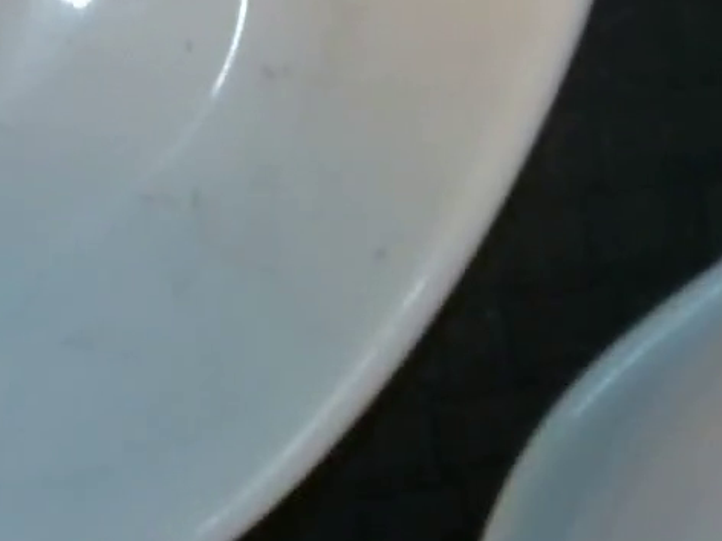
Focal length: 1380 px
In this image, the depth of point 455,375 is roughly sixteen centimetres.
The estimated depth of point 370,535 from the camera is sixteen centimetres.
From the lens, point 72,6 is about fifteen centimetres away.
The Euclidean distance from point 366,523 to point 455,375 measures two centimetres.
